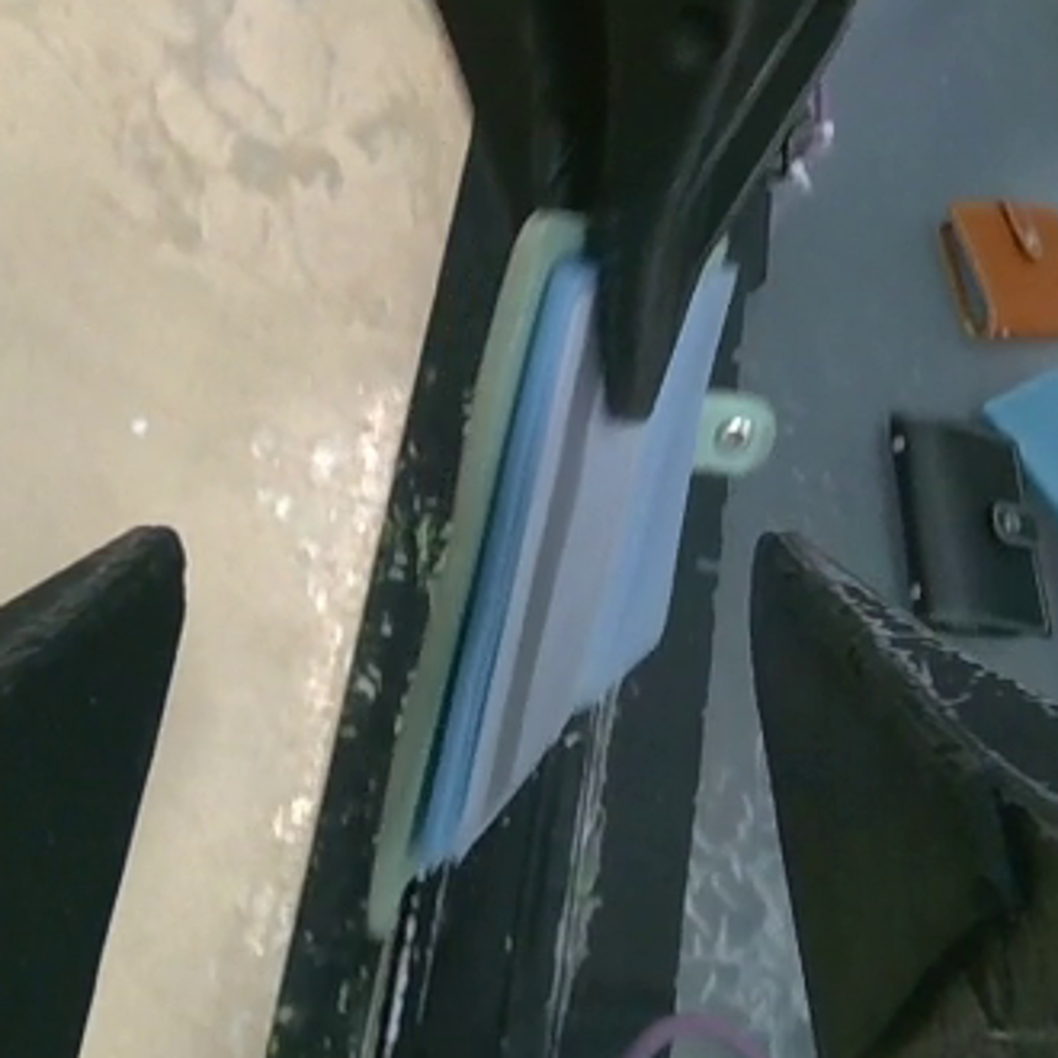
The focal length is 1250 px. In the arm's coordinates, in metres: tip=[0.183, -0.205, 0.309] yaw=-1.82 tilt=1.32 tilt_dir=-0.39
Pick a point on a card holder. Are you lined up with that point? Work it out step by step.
Card holder: pixel (553, 540)
Going straight down, the gripper lands at: (65, 809)
Gap right in the image ≈ 0.027 m
Gap up in the image ≈ 0.014 m
Image right, in the arm's axes = (cos(yaw), sin(yaw)) = (cos(-1.82), sin(-1.82)) = (-0.247, -0.969)
Image up, in the arm's axes = (-sin(yaw), cos(yaw)) = (0.969, -0.247)
Move = gap right * image right + gap up * image up = 0.027 * (-0.247, -0.969) + 0.014 * (0.969, -0.247) = (0.007, -0.030) m
New position = tip + move = (0.183, -0.205) + (0.007, -0.030) = (0.190, -0.235) m
Distance to move = sqrt(0.007^2 + (-0.030)^2) = 0.031 m
Lined up (within 0.02 m)? 0.031 >= 0.02, so no
